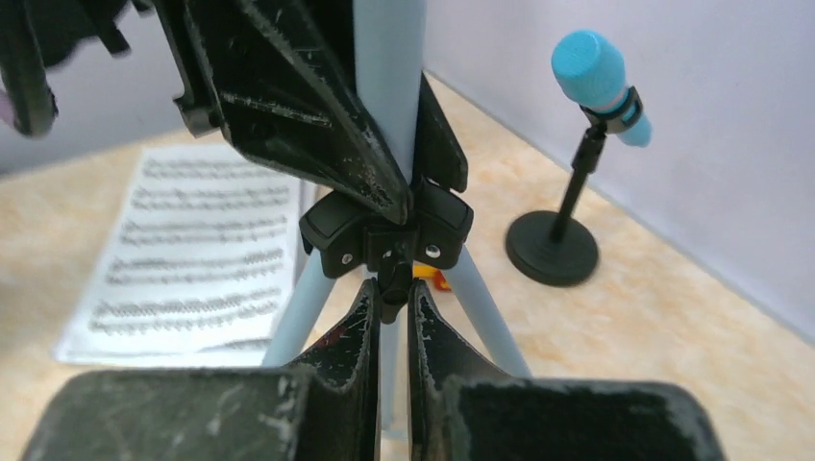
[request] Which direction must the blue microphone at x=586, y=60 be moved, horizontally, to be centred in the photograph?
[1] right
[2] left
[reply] [2]
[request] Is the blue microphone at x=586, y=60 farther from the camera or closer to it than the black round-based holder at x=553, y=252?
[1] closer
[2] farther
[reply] [1]
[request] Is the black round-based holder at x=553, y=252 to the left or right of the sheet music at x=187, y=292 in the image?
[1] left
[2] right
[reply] [2]
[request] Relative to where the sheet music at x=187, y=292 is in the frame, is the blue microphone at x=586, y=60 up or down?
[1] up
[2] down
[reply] [1]
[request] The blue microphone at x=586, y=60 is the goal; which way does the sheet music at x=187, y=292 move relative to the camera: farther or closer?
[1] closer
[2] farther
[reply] [1]
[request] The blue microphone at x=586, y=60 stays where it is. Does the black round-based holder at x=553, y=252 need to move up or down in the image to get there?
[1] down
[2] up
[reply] [2]
